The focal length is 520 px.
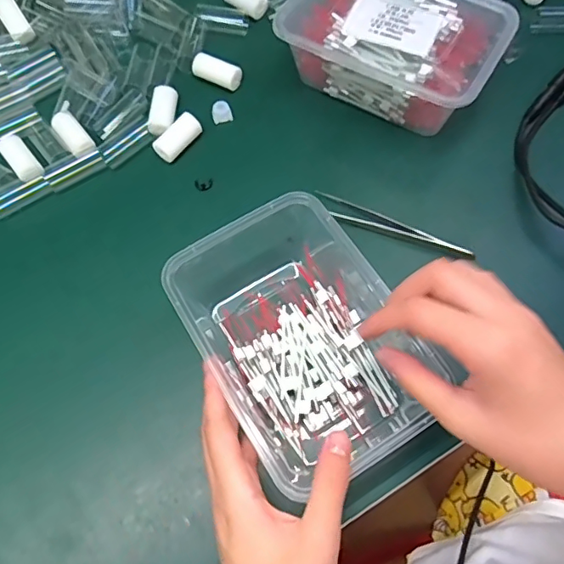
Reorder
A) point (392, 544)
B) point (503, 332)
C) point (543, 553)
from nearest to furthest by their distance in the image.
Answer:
point (503, 332)
point (543, 553)
point (392, 544)

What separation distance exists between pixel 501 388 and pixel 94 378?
279mm

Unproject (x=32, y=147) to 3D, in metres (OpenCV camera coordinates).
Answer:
(-0.210, -0.114, 0.438)

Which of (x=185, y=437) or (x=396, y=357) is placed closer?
(x=396, y=357)

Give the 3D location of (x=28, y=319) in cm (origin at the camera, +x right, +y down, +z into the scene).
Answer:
(-19.6, 2.9, 40.3)

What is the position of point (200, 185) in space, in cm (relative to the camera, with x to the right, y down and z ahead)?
(-6.8, -8.0, 43.1)

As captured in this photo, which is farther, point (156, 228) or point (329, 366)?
point (156, 228)

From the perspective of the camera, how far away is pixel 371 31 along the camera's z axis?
0.411 m

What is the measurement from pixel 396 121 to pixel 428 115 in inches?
1.05

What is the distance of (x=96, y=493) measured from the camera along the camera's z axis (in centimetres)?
33.9

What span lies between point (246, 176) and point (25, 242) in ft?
0.617

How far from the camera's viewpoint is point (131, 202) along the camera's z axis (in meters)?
0.430

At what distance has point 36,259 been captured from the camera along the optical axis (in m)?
0.418

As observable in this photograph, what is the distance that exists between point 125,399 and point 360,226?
0.216m

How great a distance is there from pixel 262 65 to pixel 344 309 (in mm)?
255

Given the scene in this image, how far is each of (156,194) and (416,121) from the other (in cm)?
22.6

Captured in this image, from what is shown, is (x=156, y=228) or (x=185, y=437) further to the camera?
(x=156, y=228)

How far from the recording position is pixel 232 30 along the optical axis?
0.495m

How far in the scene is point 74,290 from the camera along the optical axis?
40.9 cm

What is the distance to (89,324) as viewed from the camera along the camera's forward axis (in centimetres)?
39.8

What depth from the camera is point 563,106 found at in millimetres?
445

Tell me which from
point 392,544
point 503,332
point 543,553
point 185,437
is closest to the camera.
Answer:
point 503,332

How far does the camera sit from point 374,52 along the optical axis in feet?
1.337
